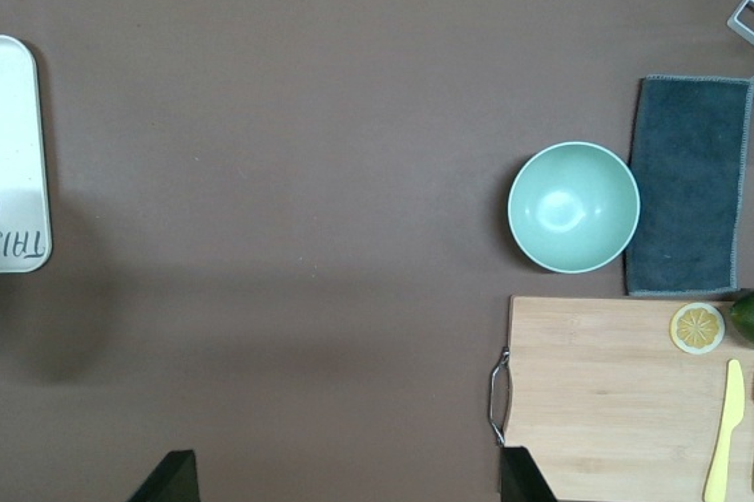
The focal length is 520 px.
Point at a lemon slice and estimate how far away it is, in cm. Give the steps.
Position in the image: (696, 330)
Endpoints: (670, 328), (724, 328)
Span in pixels = 724 − 670 = 54 px
Real span ≈ 5.8 cm
Distance from the camera = focal length × real span / span in pixels = 520 × 5.8 / 54 = 55.9 cm
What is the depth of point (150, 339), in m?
0.61
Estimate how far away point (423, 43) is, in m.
0.56
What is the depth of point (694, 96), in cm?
55.5
